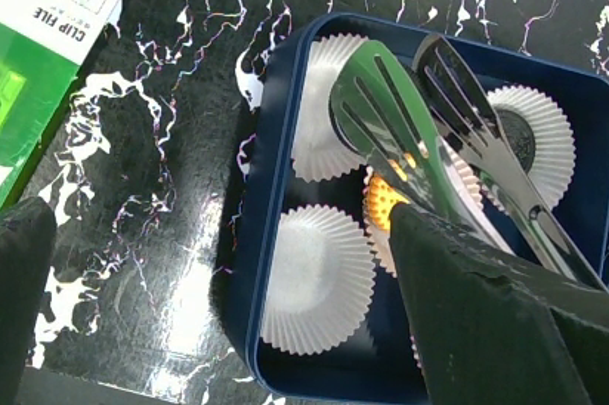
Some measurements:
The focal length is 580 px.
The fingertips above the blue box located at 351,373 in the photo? Yes.
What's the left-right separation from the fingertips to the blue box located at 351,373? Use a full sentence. The lateral offset of the blue box located at 351,373 from the gripper fingertips is 2.7 inches right.
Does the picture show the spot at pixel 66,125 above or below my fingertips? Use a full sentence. The spot at pixel 66,125 appears above the fingertips in the picture.
